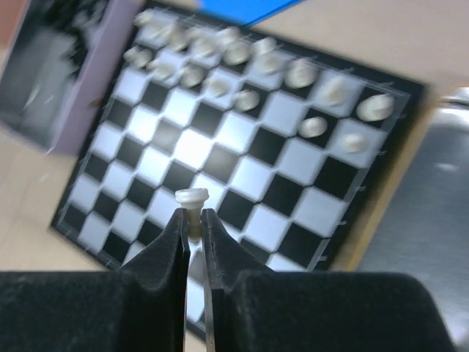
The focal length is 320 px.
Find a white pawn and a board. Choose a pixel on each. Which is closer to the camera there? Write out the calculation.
White pawn: at (191, 197), depth ≈ 14.4 cm
Board: at (172, 141), depth ≈ 31.5 cm
Comparison: 14.4 < 31.5
Closer: white pawn
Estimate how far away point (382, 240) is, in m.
0.259
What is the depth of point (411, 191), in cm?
25.3
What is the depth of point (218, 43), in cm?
30.1
